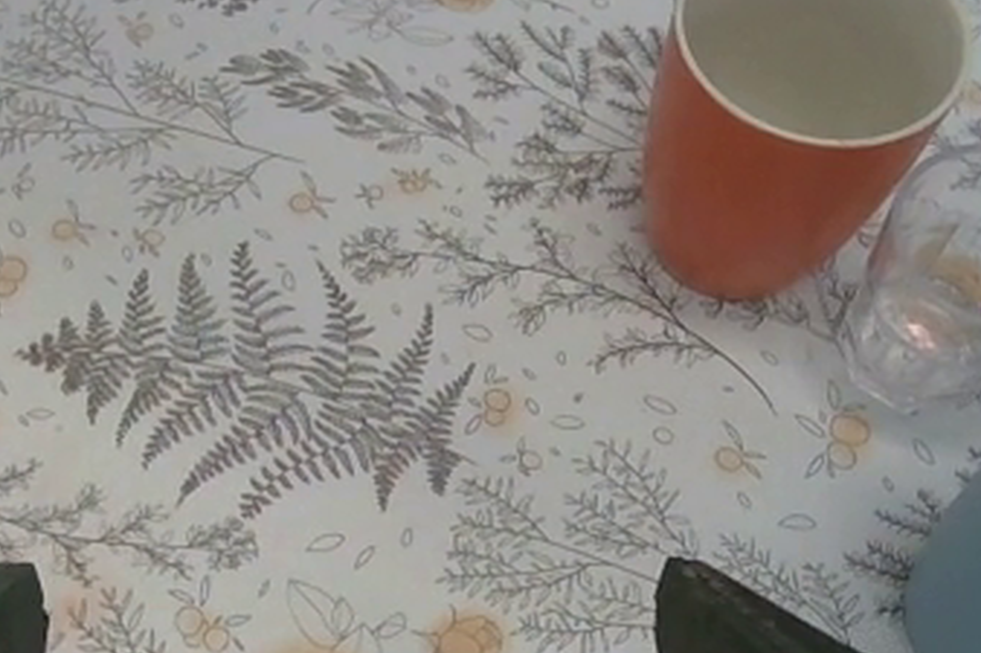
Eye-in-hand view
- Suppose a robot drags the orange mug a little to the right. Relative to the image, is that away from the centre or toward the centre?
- Away from the centre
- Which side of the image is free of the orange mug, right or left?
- Left
